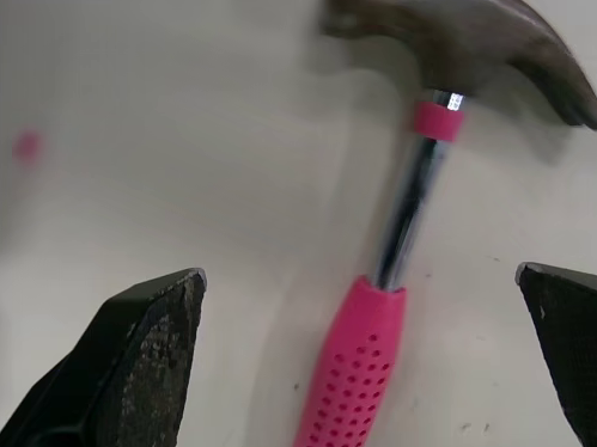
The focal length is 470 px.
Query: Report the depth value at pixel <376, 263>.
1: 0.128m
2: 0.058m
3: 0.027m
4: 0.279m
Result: 1
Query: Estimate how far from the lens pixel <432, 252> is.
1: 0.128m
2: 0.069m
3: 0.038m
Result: 1
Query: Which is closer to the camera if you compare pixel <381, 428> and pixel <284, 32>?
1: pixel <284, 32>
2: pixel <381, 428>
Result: 1
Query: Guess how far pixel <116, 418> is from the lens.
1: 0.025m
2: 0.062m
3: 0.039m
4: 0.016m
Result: 2
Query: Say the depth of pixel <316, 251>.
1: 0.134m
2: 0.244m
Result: 1
